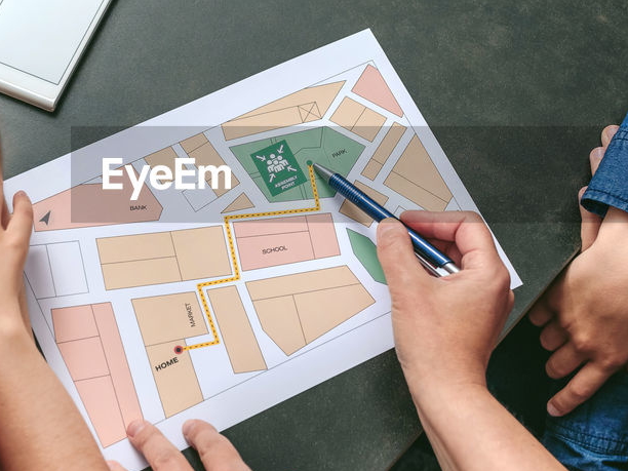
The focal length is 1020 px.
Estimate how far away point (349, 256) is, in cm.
74.7
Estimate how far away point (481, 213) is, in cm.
76.7
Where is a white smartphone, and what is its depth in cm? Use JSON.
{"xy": [48, 10], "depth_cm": 78.3}
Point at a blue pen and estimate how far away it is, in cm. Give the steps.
Pixel: (383, 213)
Endpoints: (313, 162), (455, 273)
Size in pixels = sqrt((455 - 313)^2 + (273 - 162)^2) = 180 px
Actual size ≈ 13.1 cm
Depth = focal length * actual size / size in pixels = 1020 * 13.1 / 180 = 74.2 cm
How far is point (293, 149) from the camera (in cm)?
77.3
